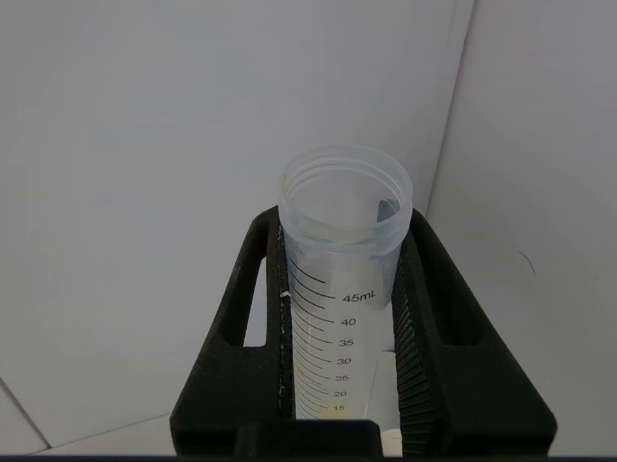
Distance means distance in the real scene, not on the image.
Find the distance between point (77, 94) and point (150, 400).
roughly 31.2 cm
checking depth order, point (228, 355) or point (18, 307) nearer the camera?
point (228, 355)
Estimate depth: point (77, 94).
roughly 24.5 cm
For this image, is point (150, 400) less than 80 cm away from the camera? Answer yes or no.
yes
